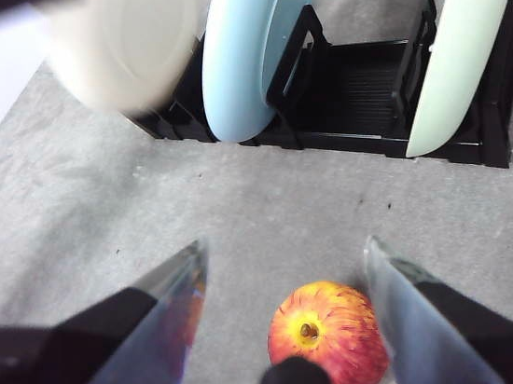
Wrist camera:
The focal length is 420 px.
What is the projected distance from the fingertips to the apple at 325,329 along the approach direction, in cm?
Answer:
8.0 centimetres.
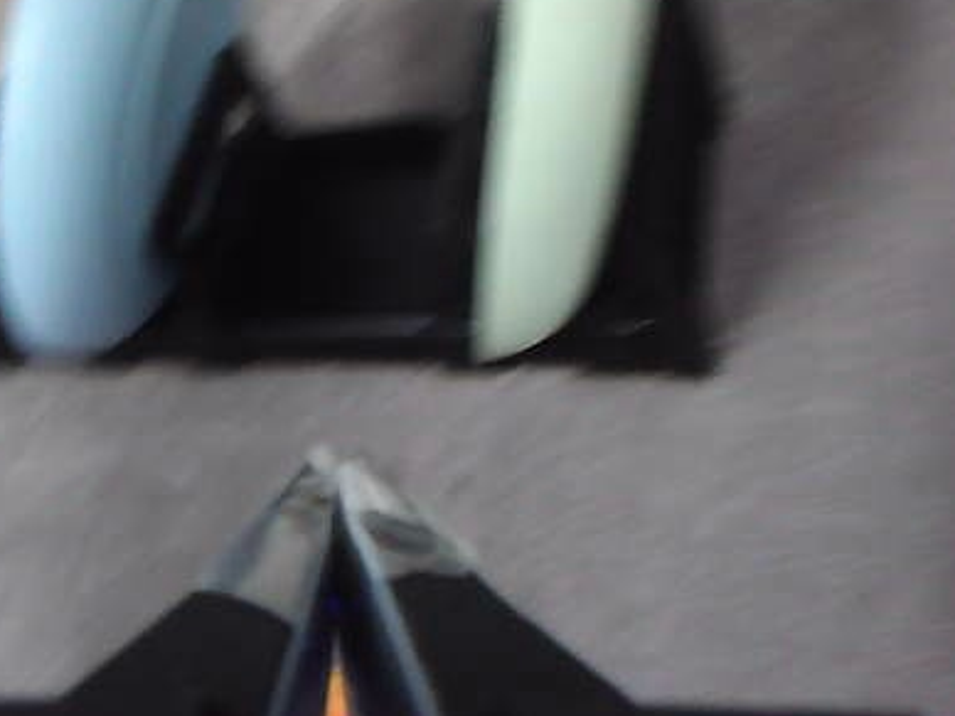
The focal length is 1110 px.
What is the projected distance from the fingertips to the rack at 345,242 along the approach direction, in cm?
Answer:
30.6 centimetres.
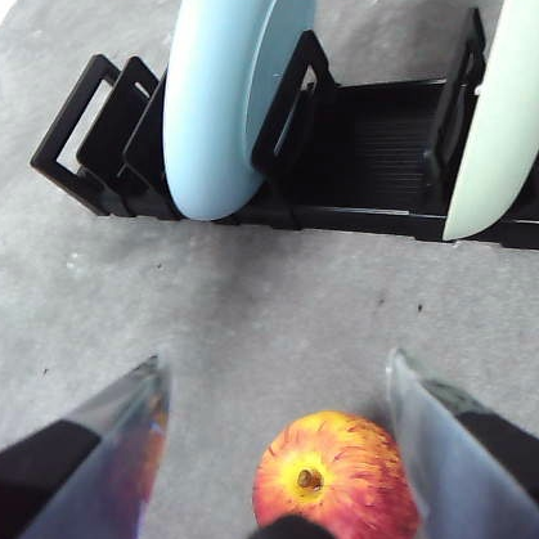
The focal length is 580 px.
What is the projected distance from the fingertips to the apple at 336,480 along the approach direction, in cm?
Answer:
7.9 centimetres.
